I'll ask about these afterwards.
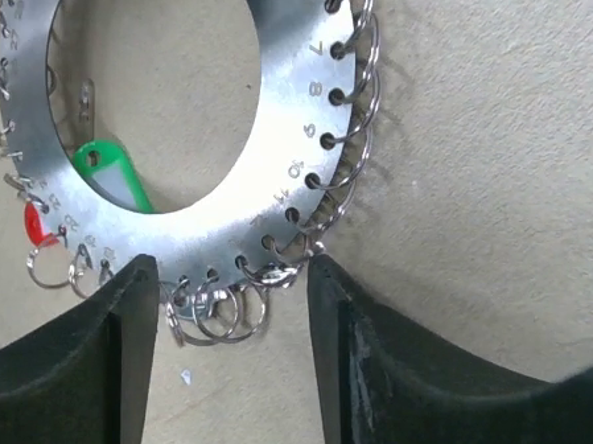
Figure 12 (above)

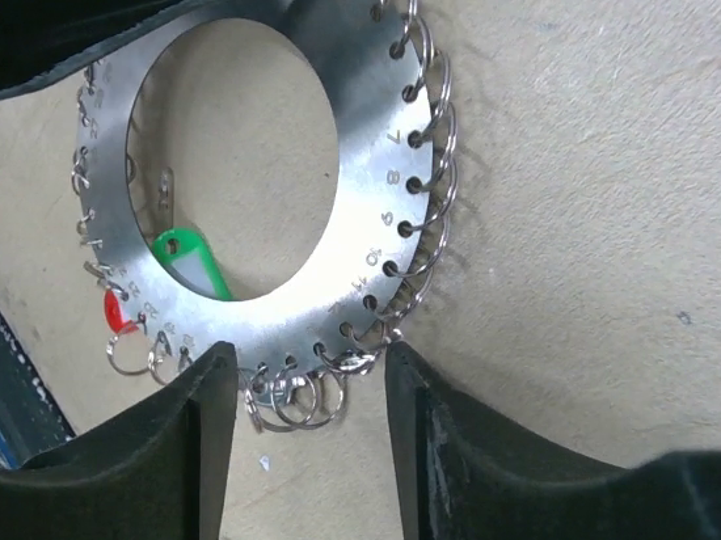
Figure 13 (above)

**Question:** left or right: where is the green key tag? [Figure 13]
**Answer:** left

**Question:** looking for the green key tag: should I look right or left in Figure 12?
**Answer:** left

